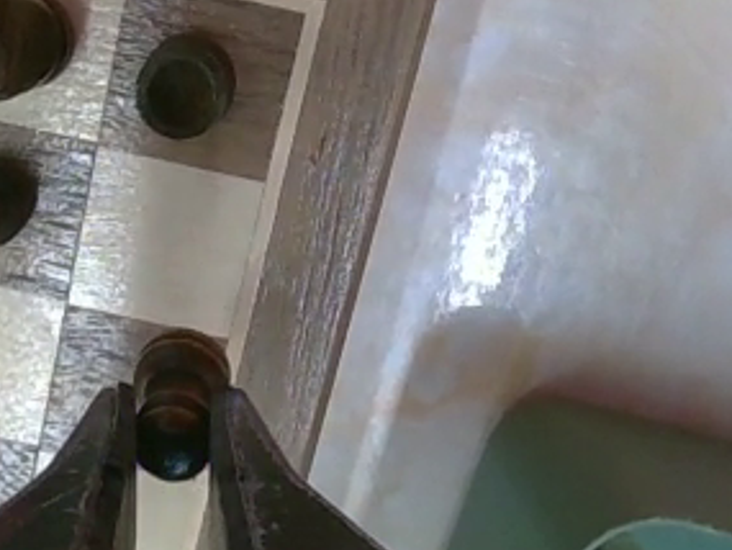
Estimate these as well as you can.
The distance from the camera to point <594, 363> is 224 mm.
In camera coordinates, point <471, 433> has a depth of 225 mm.
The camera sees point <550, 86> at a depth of 208 mm.
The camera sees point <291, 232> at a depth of 183 mm.
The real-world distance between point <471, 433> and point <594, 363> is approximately 30 mm.
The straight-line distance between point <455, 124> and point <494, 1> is 25 mm.
